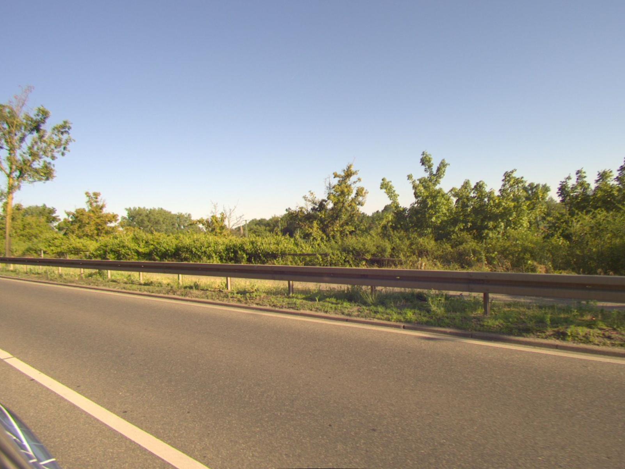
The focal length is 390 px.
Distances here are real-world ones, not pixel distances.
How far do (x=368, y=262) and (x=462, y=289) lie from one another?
6243mm

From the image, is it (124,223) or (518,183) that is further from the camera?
(124,223)

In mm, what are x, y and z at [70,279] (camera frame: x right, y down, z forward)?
(-8303, 1509, 13682)

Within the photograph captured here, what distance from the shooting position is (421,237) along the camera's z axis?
39.7 ft

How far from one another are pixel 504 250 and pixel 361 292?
4552 mm

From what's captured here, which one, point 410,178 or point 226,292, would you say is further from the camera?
point 410,178

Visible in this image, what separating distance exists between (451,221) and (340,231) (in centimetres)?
402

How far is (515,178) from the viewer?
10.4 meters

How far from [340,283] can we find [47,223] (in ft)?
205

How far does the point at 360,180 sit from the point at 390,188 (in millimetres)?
2111

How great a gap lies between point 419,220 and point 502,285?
8.65 meters

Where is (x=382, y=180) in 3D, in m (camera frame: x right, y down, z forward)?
(2.45, -1.82, 13.43)

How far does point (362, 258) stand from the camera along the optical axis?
39.2 feet

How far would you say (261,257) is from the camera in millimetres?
14388

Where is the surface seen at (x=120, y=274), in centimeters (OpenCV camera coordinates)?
(-694, 142, 1438)

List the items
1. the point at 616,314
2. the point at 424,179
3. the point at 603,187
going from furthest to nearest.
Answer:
the point at 424,179, the point at 603,187, the point at 616,314

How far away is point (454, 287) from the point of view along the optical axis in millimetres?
5823

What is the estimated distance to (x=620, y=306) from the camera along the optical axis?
6344mm

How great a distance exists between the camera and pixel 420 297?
25.8 feet

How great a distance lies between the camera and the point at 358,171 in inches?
611

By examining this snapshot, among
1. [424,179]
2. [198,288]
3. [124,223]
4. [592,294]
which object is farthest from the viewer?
[124,223]

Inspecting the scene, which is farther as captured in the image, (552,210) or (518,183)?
(552,210)

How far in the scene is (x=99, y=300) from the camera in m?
9.85
